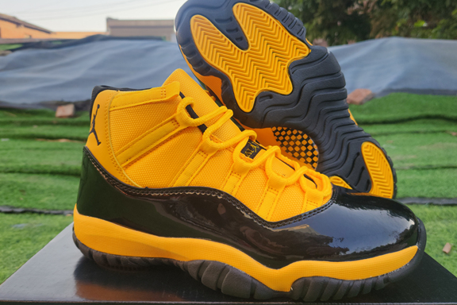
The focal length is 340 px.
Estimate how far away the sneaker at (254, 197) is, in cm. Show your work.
Edges: (83, 151), (424, 234)
Real size across the line of sight ≈ 29.2 cm
Size in the image = sqrt((424 - 83)^2 + (234 - 151)^2) = 351 px
Distance = focal length * real size / size in the image = 340 * 29.2 / 351 = 28.3 cm
